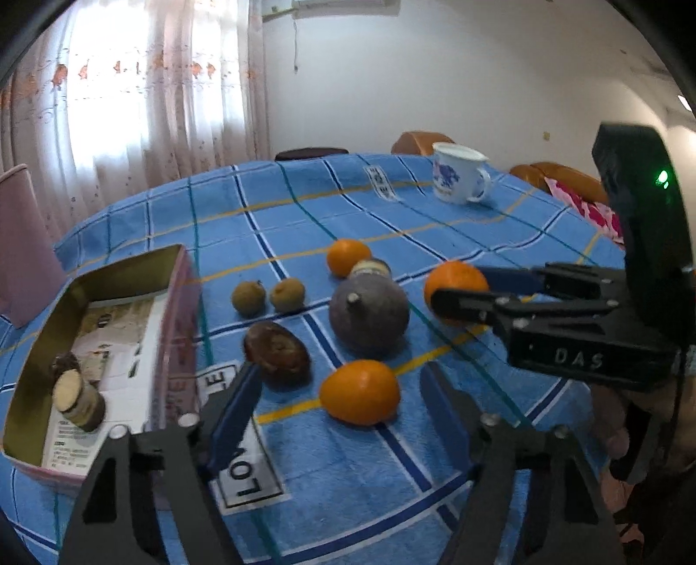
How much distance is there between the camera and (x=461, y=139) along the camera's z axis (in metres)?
2.04

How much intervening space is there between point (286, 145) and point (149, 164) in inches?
61.47

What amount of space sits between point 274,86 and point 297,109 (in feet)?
1.11

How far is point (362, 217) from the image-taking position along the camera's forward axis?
34.7 centimetres

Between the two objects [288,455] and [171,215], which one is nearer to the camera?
[288,455]

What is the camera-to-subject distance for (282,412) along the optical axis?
135 millimetres

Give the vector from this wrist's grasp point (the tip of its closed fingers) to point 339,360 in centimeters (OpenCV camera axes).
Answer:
(0.0, 0.5, 3.5)

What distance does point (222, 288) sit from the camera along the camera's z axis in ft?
0.73

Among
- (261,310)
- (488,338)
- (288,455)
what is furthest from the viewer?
(261,310)

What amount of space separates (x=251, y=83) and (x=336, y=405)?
8.145 ft

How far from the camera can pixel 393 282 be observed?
16.3 cm

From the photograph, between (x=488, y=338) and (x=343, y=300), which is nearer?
(x=343, y=300)

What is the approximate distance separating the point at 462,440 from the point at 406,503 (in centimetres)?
6.0

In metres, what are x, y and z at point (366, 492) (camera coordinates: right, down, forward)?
(0.012, 0.091, 0.100)

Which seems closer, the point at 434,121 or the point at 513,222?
the point at 513,222

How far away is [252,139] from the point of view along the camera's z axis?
1862 mm

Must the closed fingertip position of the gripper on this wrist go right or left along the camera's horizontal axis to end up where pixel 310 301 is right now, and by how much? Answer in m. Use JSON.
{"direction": "left", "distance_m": 0.024}

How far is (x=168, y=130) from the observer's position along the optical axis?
937 mm

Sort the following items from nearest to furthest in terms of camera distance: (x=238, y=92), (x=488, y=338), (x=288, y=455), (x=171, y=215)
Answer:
1. (x=288, y=455)
2. (x=488, y=338)
3. (x=171, y=215)
4. (x=238, y=92)

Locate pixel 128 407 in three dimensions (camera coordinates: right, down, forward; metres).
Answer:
(-0.140, 0.074, 0.123)

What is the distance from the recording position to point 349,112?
2.02 m

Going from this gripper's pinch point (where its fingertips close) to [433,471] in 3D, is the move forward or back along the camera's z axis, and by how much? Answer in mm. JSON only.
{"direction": "back", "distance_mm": 25}

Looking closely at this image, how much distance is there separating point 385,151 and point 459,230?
2.31m

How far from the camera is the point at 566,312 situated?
0.09 m

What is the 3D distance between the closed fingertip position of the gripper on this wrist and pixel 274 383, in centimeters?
3.9

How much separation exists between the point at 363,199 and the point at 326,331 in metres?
0.29

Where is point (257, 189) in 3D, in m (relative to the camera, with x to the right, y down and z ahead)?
(-0.128, -0.167, 0.374)
